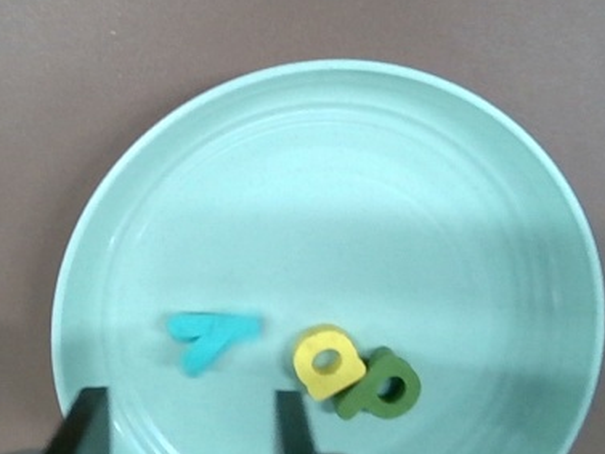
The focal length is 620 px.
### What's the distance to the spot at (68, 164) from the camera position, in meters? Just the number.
0.225

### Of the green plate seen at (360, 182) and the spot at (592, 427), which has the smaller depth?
green plate seen at (360, 182)

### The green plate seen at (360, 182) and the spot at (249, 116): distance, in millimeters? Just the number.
50

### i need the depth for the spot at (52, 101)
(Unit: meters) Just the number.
0.220

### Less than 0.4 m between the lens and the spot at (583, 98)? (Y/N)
Y

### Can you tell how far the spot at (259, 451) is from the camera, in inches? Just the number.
9.9

